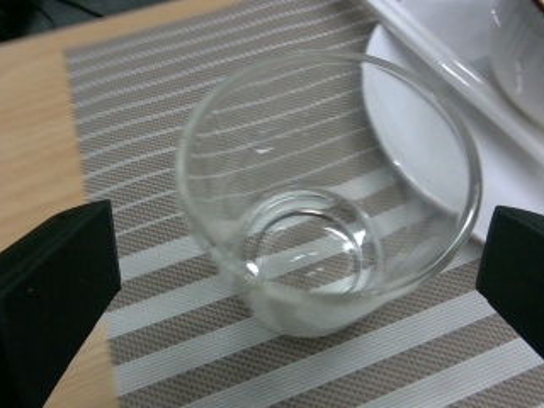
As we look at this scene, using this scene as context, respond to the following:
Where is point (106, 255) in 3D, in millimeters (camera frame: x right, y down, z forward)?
(-39, 12, 85)

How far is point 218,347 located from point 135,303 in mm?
42

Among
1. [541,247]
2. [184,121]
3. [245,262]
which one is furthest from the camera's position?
[184,121]

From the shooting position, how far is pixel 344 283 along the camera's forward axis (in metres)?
0.162

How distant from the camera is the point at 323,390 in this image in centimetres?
14.3

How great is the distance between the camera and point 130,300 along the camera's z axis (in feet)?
0.525

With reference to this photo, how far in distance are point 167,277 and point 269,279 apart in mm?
46

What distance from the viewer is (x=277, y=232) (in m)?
0.173

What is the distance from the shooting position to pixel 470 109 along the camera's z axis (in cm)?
18.8

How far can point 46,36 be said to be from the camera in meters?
0.236

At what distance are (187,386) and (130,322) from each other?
37mm

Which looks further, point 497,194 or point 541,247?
point 497,194

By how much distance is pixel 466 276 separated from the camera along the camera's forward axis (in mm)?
162

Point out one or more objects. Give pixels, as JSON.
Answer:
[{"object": "clear glass cup", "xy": [328, 196]}]

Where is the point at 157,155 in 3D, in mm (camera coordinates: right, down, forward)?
(-61, -26, 193)

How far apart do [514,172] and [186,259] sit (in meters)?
0.159

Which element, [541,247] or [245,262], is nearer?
[541,247]

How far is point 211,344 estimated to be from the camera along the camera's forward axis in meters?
0.152
